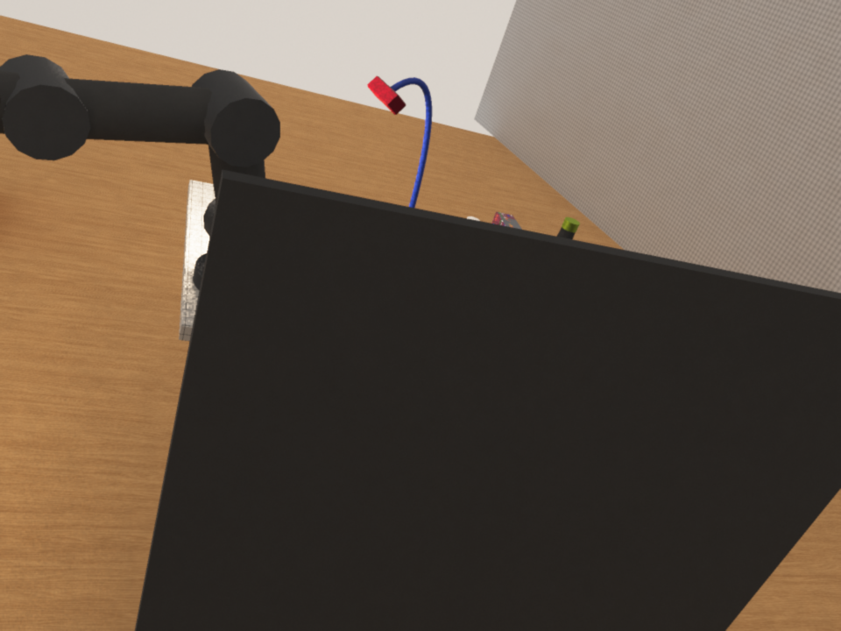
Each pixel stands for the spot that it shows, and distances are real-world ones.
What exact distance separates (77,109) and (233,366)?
18.18 inches

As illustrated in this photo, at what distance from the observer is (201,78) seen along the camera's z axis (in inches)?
43.54

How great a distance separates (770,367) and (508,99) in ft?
17.702

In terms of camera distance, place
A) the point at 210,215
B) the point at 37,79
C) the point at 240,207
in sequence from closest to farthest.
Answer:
the point at 240,207
the point at 37,79
the point at 210,215

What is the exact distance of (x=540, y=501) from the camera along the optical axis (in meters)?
1.046

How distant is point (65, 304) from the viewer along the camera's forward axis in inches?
101.43

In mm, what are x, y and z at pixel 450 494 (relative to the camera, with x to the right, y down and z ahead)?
(40, 240, 994)

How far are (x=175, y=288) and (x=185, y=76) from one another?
8.978 feet

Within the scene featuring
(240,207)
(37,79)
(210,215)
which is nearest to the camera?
(240,207)

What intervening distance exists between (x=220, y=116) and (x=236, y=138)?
0.139 feet

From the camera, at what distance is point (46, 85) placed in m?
0.958

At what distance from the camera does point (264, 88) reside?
538.4 centimetres

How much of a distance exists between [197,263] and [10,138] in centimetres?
35.2

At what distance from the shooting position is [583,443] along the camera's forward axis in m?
0.997

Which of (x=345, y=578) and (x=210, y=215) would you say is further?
(x=210, y=215)

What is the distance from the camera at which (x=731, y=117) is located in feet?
13.677

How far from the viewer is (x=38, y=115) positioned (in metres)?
0.973

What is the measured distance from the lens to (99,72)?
4606 millimetres

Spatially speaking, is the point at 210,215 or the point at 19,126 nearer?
the point at 19,126

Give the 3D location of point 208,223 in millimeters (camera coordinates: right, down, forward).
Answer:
(-351, -151, 1230)

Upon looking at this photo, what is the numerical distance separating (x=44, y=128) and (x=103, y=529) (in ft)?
3.994

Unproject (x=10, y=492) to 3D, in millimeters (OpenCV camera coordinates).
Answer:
(-1034, 447, 1873)

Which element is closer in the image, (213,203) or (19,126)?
(19,126)
